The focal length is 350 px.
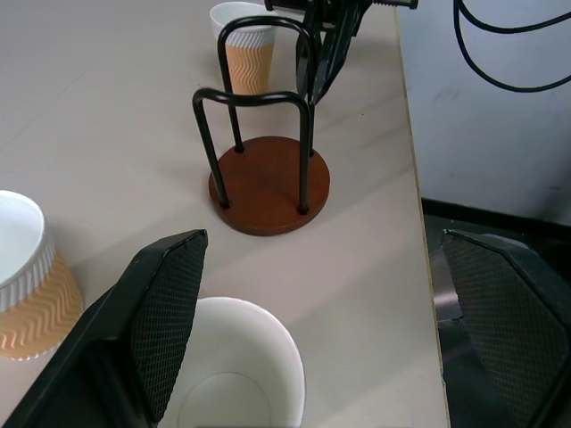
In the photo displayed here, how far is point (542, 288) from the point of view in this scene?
0.214 ft

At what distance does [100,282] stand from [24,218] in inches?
3.23

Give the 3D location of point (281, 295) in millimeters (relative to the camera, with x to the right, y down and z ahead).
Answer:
(-3, 60, 265)

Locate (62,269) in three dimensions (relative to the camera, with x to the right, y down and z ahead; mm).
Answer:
(-127, 31, 198)

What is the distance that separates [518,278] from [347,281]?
212 mm

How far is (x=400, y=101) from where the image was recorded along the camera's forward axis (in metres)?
0.43

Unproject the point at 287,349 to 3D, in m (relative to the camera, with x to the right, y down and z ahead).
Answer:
(0.001, 0.058, 0.153)

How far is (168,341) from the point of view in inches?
2.89

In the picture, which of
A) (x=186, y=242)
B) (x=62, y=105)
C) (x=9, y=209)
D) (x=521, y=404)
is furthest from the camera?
(x=62, y=105)

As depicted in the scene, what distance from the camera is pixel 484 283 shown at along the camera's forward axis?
82 mm

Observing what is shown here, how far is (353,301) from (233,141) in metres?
0.20

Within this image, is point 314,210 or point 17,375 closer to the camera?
point 17,375

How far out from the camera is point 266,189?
0.31 m

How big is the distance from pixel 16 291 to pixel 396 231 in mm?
270

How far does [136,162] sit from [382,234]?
0.24m

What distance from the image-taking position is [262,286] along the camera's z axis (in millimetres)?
268

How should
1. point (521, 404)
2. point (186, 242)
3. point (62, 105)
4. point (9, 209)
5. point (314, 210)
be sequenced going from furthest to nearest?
point (62, 105) → point (314, 210) → point (9, 209) → point (186, 242) → point (521, 404)

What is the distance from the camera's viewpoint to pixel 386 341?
0.25 meters

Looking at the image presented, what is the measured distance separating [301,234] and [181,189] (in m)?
0.12

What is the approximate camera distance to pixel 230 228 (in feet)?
0.97

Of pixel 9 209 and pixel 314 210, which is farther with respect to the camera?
pixel 314 210

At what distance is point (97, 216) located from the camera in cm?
29.4
